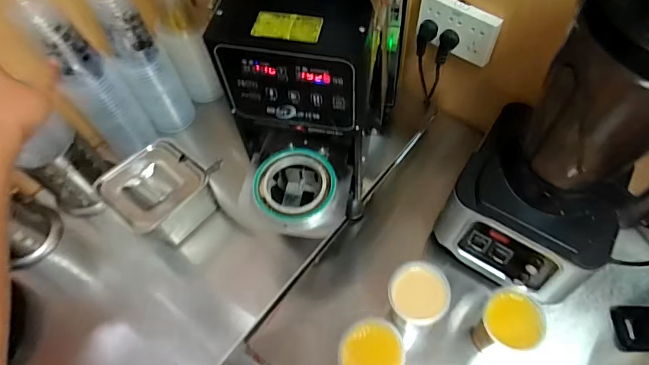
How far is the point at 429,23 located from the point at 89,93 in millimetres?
580

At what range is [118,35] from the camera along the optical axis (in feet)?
2.332

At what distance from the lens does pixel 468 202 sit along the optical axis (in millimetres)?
620

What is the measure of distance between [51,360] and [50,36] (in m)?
0.518

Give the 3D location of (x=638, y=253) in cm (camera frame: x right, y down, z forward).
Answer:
(59.0, 13.3, 77.1)

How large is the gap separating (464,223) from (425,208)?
0.467m

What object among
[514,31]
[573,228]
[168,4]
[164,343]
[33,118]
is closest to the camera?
[33,118]

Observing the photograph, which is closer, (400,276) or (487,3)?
(400,276)

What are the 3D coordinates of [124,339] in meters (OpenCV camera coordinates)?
(-0.374, 0.296, 0.891)

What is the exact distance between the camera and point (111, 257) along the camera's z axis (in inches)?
38.51

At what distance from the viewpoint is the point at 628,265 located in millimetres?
749

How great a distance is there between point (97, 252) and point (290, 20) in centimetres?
71.6

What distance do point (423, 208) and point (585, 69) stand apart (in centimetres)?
73.0

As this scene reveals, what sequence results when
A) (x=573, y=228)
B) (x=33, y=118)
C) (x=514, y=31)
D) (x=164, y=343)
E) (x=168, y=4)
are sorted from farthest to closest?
1. (x=164, y=343)
2. (x=168, y=4)
3. (x=514, y=31)
4. (x=573, y=228)
5. (x=33, y=118)

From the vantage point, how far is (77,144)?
29.16 inches

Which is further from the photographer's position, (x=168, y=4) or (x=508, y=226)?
(x=168, y=4)

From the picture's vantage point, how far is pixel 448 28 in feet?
2.368

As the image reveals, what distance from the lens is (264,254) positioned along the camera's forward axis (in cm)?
95.1

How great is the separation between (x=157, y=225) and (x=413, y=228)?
66.0cm

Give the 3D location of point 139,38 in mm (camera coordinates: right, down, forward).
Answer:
(-296, -236, 727)

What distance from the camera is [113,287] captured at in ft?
3.240

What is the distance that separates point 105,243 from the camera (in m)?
0.967
